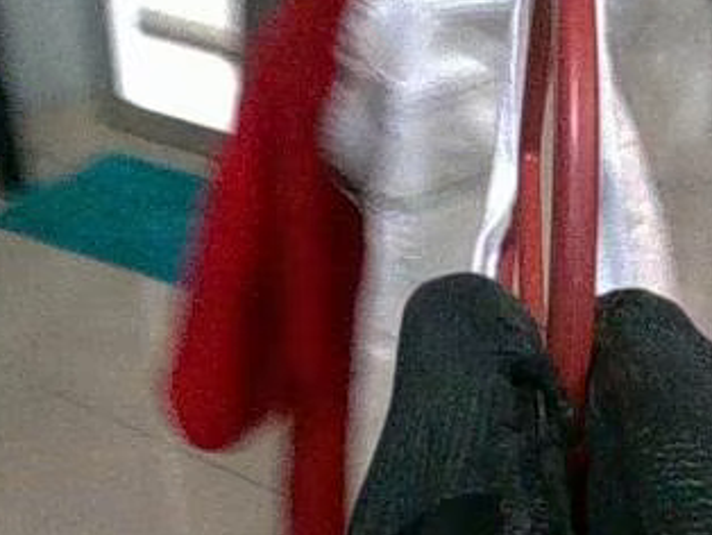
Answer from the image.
Is the spot at pixel (427, 384) in excess of 0.2m from the lens?
No

Compute the depth of the spot at pixel (549, 406) in camera coordinates. Answer in meters. Digits only.
0.074

Depth-wise, the spot at pixel (250, 153) or the spot at pixel (515, 338): which comes first?
spot at pixel (515, 338)

Depth check: which is nearer the camera, the spot at pixel (617, 404) or the spot at pixel (314, 189)?
spot at pixel (617, 404)

